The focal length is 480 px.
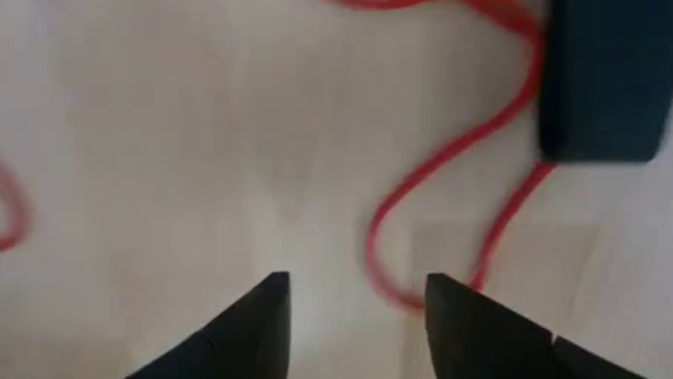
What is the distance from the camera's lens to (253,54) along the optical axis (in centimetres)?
11.2

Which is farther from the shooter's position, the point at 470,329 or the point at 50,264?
the point at 50,264

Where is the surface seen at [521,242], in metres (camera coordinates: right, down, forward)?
(0.049, 0.014, 0.128)

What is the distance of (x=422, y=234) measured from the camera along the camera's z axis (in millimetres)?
129

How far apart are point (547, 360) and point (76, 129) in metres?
0.120

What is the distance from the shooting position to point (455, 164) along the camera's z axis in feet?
0.395

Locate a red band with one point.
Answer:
(442,183)

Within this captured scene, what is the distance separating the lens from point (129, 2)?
109 mm

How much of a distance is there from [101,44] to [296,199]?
0.203 feet

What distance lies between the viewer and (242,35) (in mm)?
111

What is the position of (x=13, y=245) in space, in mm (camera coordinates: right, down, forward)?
(-101, 17, 139)

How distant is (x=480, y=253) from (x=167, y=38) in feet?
0.319

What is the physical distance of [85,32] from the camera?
0.368 ft

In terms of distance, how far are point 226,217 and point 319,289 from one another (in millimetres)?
35

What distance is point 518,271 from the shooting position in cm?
13.2

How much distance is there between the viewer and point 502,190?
122 millimetres

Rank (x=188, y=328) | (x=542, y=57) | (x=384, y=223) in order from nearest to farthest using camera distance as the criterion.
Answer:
(x=542, y=57), (x=384, y=223), (x=188, y=328)

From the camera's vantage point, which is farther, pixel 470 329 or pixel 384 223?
pixel 384 223
